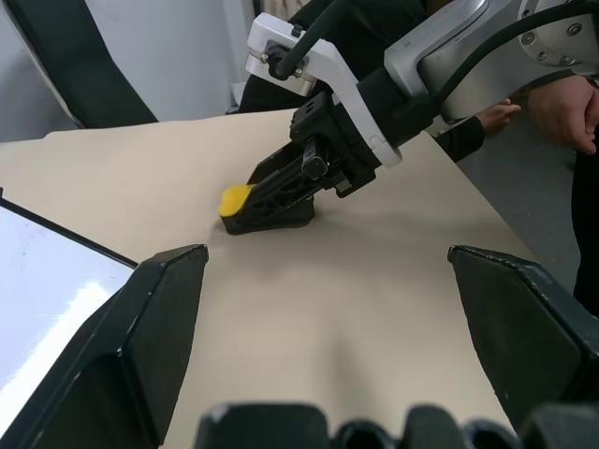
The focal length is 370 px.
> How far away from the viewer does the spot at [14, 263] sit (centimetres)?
Depth: 16.1 cm.
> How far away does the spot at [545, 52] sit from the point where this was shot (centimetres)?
About 18.7 cm from the camera.
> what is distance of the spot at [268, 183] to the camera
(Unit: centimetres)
Looks like 25.6 cm.
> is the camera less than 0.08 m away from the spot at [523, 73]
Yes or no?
No.
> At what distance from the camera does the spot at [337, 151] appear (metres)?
About 0.235 m.
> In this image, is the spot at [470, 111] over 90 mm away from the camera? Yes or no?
Yes.
